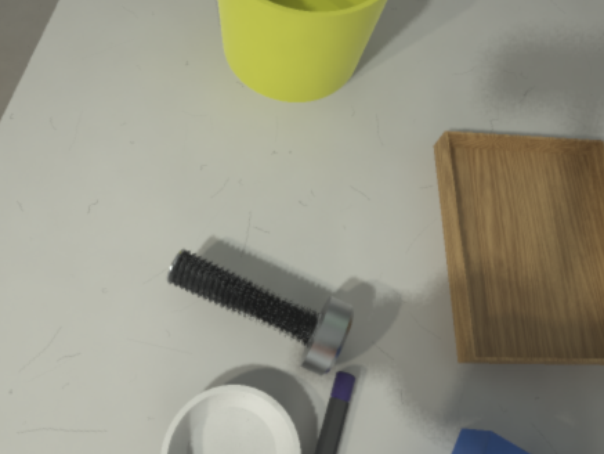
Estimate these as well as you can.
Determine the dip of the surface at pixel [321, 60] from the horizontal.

86 deg

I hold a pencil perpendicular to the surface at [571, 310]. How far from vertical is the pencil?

0 deg

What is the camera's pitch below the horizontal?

68 deg

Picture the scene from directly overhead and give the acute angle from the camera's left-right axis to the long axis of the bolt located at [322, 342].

23 deg

